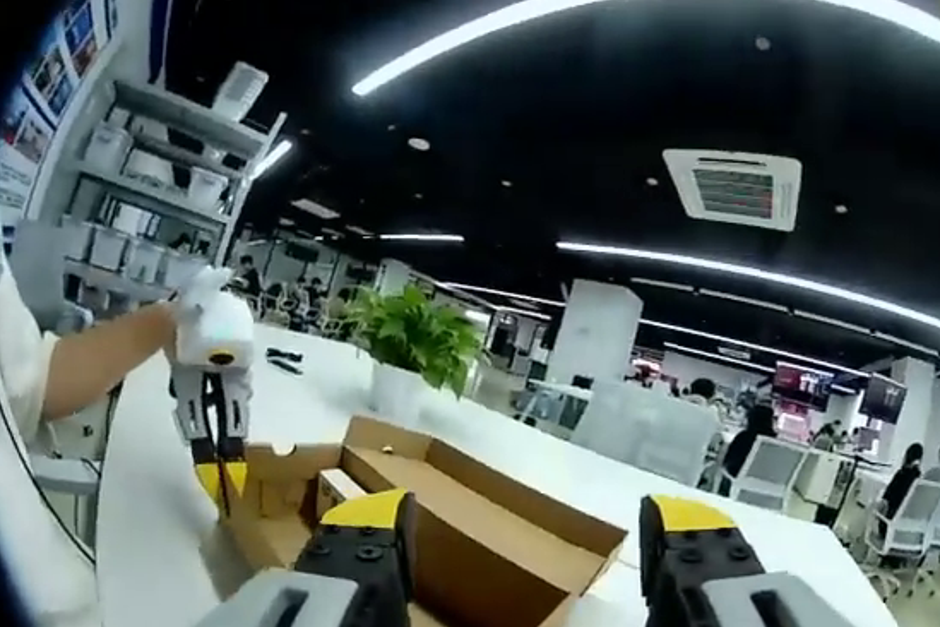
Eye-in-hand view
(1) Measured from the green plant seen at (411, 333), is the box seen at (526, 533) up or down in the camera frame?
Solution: down
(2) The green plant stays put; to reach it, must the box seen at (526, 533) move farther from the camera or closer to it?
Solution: farther
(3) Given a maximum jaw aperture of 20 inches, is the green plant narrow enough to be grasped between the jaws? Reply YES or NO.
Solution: YES
